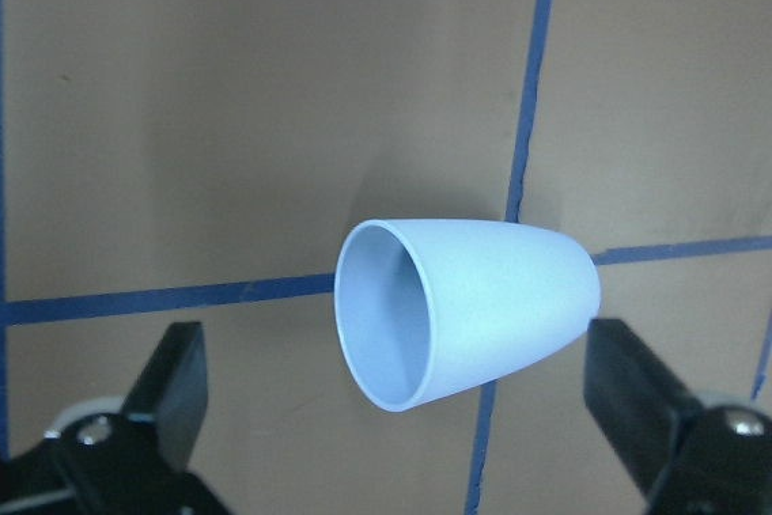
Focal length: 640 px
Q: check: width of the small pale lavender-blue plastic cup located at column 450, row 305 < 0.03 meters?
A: nope
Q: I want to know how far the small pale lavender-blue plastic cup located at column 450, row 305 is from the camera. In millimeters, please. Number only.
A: 235
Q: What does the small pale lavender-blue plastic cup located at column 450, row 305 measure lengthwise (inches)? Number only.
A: 4.8
